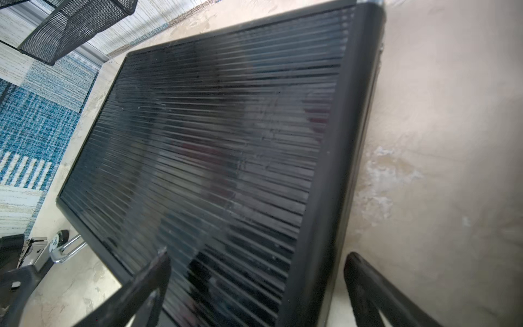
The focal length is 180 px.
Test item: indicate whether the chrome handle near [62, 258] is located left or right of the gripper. left
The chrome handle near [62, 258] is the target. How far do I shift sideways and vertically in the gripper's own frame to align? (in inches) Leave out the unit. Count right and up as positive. [-8, -4]
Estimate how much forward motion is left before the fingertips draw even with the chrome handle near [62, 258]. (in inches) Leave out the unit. 3
